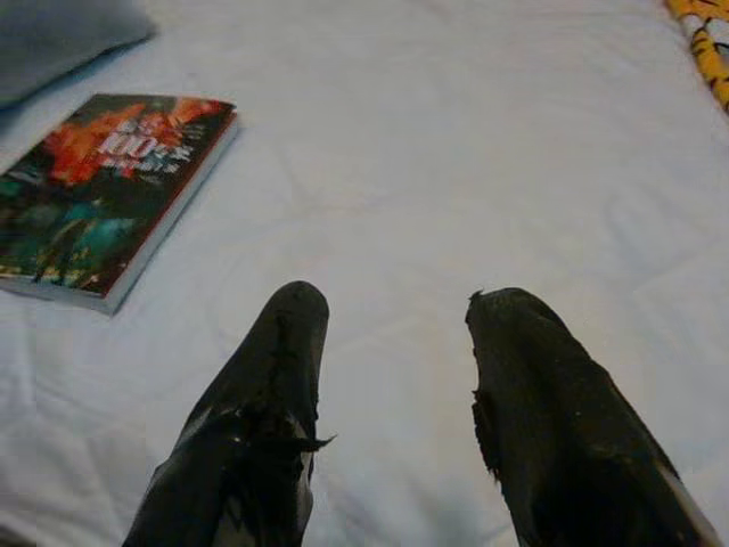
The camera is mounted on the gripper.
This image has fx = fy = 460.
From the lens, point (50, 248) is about 294 millimetres away.
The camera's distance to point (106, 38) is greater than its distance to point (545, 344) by 379 millimetres.
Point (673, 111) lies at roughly 395 millimetres from the camera.
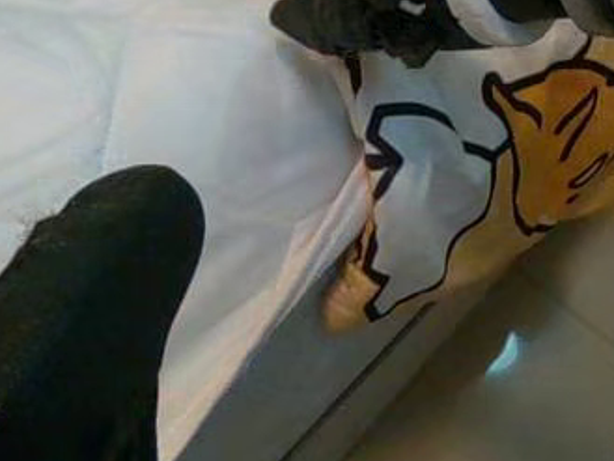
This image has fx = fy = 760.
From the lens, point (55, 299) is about 72 millimetres away.
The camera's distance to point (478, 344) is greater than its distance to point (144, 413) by 811 millimetres.
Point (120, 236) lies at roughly 83 millimetres from the camera.
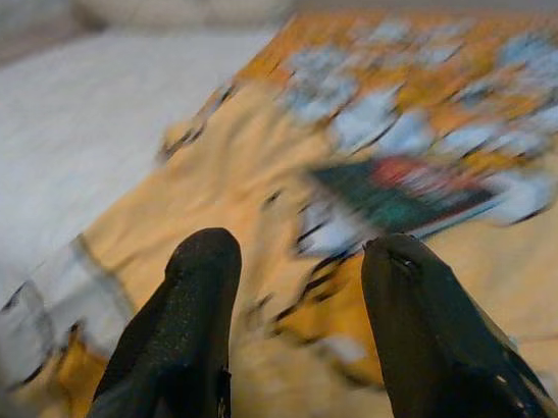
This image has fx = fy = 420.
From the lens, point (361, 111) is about 668 millimetres away.
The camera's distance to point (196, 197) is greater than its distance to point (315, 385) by 153 millimetres.
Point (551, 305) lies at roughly 341 millimetres from the camera.
